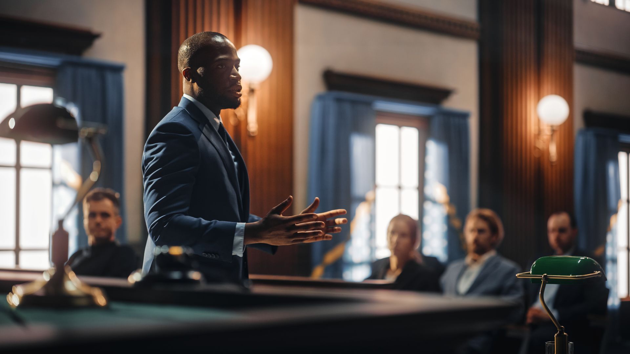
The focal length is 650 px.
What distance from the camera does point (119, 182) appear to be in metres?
4.58

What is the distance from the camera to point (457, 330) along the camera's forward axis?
3.25 feet

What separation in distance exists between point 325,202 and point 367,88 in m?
1.21

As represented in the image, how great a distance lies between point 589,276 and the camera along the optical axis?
154 centimetres

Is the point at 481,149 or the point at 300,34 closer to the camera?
the point at 300,34

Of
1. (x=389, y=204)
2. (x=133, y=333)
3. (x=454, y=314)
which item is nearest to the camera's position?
(x=133, y=333)

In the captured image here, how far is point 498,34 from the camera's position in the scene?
276 inches

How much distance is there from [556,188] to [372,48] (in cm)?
268

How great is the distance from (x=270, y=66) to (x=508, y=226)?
3282mm

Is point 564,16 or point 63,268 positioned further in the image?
point 564,16

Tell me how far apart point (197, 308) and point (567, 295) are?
2.89m

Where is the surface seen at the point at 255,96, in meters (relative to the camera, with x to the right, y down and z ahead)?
(-0.47, -0.64, 5.19)

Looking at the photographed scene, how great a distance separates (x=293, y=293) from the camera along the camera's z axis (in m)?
1.12

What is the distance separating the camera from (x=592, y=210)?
6.77m

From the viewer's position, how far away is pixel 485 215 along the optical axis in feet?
13.8

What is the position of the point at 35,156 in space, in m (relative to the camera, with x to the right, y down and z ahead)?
(-1.93, -0.14, 4.52)

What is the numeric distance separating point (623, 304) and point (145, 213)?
338cm

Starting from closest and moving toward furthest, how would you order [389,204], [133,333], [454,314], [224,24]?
1. [133,333]
2. [454,314]
3. [224,24]
4. [389,204]

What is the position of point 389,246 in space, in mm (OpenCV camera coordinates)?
(450, 420, 3924)

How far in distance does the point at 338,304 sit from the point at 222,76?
3.13 feet

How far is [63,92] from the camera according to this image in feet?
14.5

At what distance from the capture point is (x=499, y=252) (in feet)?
22.3

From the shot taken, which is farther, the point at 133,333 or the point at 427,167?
the point at 427,167
